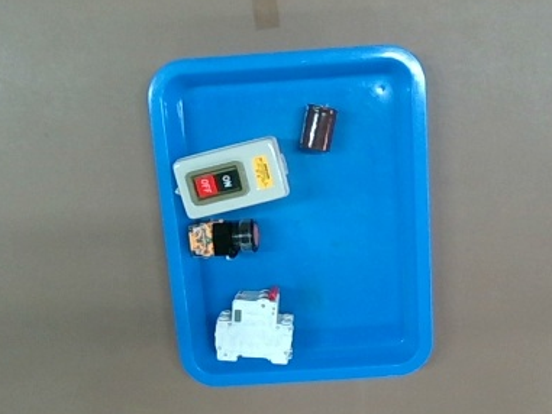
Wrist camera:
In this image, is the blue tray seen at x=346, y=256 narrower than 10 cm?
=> no
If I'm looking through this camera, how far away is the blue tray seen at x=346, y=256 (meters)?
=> About 0.589 m from the camera.
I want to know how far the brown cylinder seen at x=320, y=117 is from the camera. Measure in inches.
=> Its depth is about 21.0 in.
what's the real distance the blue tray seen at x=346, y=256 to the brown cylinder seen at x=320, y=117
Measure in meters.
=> It's about 0.147 m.
